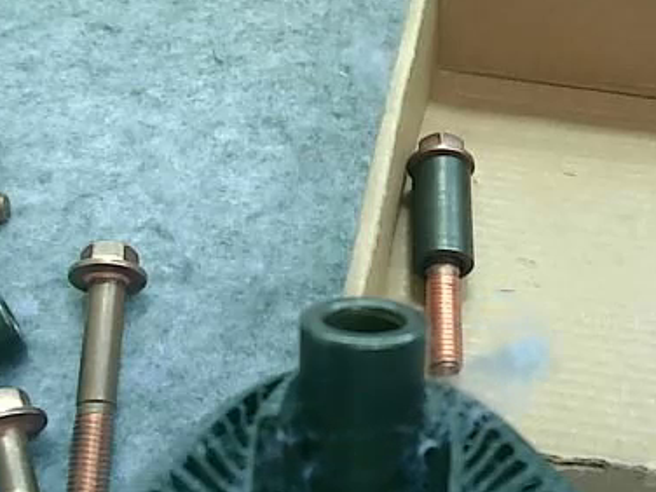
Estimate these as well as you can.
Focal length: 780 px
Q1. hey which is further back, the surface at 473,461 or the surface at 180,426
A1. surface at 180,426

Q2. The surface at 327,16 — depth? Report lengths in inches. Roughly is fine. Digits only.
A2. 12

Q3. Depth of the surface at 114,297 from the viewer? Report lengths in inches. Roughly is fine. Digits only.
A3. 9

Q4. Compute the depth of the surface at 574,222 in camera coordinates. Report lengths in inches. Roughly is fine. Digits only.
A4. 9

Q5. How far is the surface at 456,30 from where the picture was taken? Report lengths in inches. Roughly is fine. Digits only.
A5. 10

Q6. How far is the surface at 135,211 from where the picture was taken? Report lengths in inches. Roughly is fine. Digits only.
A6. 10

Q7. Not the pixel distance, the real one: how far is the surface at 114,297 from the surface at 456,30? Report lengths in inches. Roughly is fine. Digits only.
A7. 5

